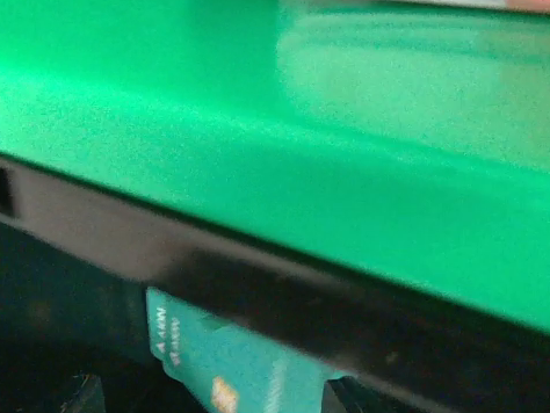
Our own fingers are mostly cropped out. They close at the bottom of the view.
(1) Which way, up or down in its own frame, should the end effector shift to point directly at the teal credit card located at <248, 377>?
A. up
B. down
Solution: B
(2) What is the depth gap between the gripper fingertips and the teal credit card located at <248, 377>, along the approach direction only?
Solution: 29 mm
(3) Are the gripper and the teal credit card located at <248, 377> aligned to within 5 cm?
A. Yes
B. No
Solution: A
